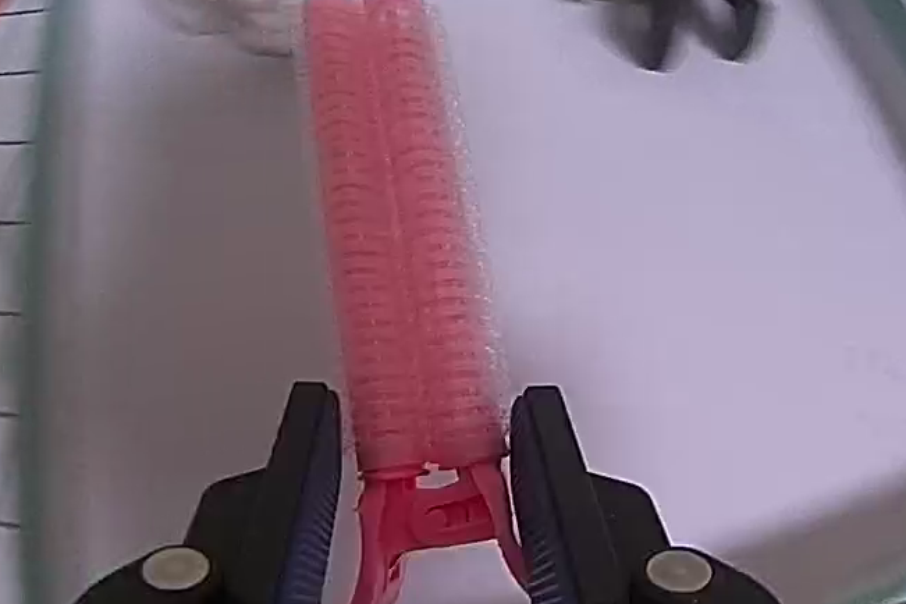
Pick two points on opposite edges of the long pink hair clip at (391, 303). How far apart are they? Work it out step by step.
Physical size ~ 2.2 cm
Opposite edges: (333, 308), (486, 297)
Apparent size = sqrt((486 - 333)**2 + (308 - 297)**2) = 153 px
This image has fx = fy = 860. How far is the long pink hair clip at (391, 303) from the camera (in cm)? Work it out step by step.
Depth = focal length * physical size / apparent size = 860 * 2.2 / 153 = 12.4 cm
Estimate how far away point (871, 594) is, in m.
0.139
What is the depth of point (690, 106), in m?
0.214
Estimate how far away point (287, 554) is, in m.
0.082
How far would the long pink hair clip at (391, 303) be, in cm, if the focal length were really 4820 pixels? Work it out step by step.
Depth = focal length * physical size / apparent size = 4820 * 2.2 / 153 = 69.3 cm
